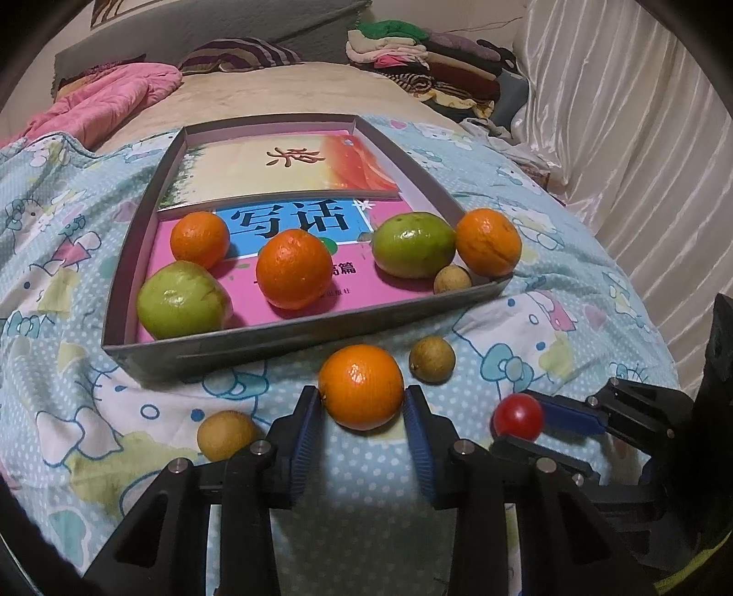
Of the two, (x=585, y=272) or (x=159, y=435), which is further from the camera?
(x=585, y=272)

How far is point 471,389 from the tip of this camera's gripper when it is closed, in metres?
0.059

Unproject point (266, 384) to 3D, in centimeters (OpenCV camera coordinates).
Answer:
(-4.3, 2.8, 11.8)

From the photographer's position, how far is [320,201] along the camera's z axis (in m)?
0.209

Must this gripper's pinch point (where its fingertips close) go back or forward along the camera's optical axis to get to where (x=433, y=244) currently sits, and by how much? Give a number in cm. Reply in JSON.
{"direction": "forward", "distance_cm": 2.3}

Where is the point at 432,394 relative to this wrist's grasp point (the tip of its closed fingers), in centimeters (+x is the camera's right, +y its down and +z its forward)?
(3.5, 0.2, 0.6)

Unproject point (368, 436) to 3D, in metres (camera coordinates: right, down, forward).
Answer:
(0.002, 0.052, 0.118)

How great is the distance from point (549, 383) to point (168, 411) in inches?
8.22

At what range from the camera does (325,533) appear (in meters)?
0.092

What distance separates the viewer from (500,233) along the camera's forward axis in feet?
0.440

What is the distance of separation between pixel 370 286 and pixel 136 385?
14.3 cm

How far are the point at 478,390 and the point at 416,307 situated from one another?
0.191 feet

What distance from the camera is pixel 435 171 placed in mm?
288

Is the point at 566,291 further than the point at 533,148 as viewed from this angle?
No

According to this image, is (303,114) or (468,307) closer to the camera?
(468,307)

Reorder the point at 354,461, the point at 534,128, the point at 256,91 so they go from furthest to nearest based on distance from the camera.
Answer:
1. the point at 534,128
2. the point at 256,91
3. the point at 354,461

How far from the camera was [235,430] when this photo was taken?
96 mm

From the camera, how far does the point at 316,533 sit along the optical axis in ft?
0.297

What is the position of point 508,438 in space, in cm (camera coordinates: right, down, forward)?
(7.0, 5.7, 11.5)

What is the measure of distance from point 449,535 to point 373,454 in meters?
0.056

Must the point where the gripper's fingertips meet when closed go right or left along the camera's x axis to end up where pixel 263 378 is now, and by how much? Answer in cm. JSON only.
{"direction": "left", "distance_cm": 4.5}

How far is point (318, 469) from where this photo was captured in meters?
0.106

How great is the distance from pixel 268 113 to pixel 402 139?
23.1 centimetres

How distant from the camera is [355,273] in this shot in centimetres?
17.2

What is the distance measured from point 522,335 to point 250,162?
0.264 m

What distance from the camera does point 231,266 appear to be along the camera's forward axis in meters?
0.156

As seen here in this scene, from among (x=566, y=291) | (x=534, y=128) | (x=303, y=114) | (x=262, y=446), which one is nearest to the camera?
(x=262, y=446)
